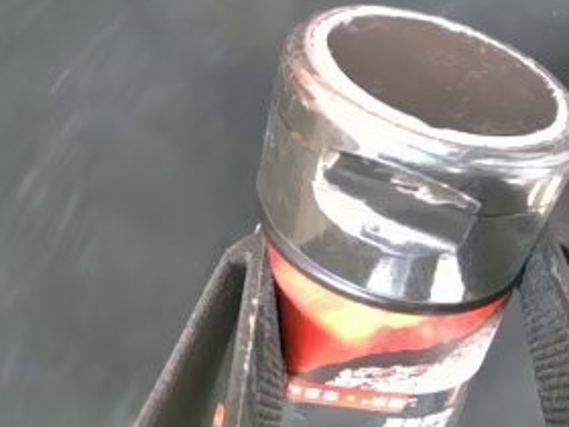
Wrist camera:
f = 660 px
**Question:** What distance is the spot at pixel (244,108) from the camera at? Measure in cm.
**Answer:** 22.7cm

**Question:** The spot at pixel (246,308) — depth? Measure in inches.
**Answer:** 3.8in

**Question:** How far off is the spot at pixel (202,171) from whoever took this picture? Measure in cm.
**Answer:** 23.2cm

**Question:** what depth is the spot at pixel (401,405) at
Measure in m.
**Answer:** 0.111m

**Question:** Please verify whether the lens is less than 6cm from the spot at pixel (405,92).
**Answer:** no

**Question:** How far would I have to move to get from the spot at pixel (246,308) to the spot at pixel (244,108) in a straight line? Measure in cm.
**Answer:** 13.9cm

